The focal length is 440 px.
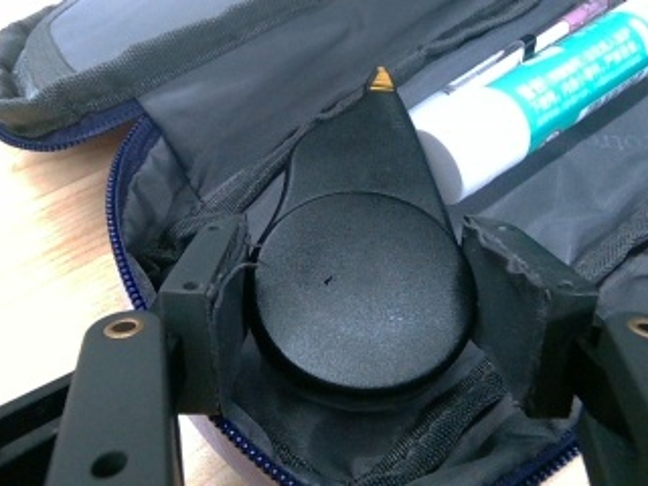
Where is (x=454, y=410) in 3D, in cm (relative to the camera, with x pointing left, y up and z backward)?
(-2.9, -3.7, -9.7)

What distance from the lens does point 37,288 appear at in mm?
135

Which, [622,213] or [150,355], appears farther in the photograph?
[622,213]

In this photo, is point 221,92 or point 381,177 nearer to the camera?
point 381,177

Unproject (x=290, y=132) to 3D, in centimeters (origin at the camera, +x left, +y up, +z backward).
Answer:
(1.1, 3.7, -14.6)

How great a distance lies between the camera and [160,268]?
120mm

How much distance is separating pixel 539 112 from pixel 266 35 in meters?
0.08

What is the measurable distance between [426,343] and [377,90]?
0.217 ft

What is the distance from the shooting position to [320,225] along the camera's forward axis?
0.09 m

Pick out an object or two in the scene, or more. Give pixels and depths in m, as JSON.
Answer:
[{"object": "case", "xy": [187, 92], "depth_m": 0.120}, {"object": "glue stick", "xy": [551, 86], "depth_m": 0.127}]

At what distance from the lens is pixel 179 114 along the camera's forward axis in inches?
4.80

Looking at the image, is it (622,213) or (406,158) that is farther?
(622,213)

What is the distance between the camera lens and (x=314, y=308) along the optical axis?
0.273ft

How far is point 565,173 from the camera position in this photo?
14.1 cm

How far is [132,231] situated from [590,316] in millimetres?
98

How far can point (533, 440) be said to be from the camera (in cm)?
8.1

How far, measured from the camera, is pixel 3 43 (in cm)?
15.2

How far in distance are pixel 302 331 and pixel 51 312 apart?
95 millimetres
